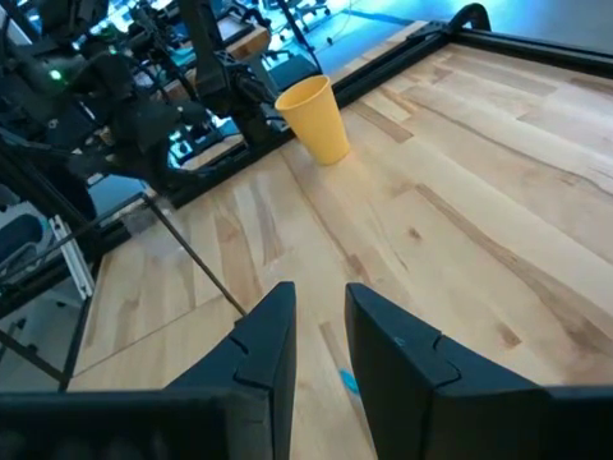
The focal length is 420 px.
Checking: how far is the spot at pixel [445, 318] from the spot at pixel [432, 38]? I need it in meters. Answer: Roughly 0.564 meters.
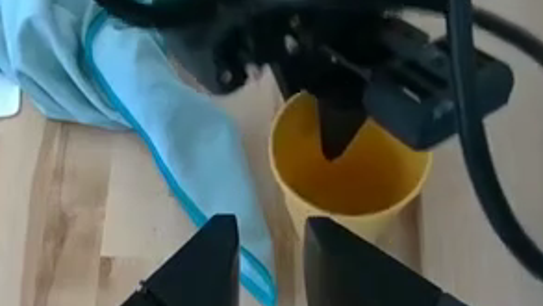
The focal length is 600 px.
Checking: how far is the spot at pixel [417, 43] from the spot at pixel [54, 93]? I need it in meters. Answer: Roughly 0.272 meters.
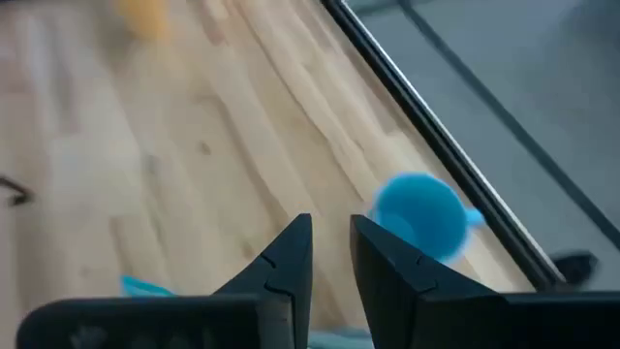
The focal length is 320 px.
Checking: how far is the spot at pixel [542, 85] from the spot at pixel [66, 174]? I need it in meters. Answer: Roughly 2.164 meters.
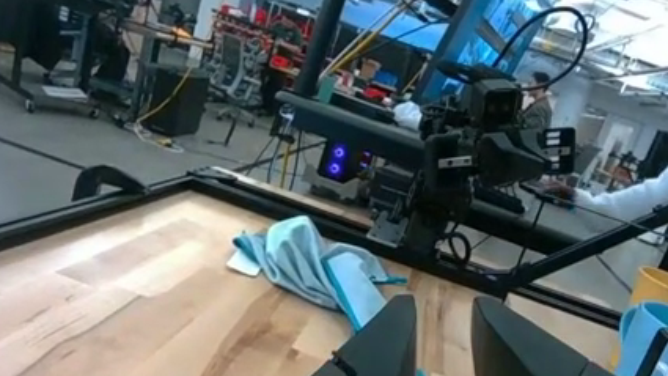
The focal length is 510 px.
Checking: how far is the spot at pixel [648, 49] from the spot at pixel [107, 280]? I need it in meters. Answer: Roughly 5.491 meters.
